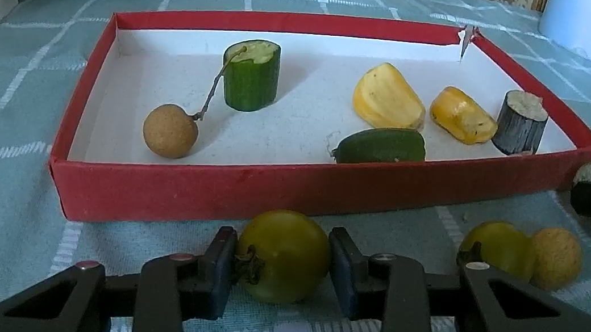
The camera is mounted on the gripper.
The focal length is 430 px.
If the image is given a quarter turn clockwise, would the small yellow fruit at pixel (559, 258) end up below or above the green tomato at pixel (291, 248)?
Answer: below
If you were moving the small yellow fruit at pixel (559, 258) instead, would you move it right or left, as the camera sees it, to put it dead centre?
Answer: left
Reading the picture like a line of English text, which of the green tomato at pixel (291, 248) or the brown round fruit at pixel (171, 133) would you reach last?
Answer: the green tomato
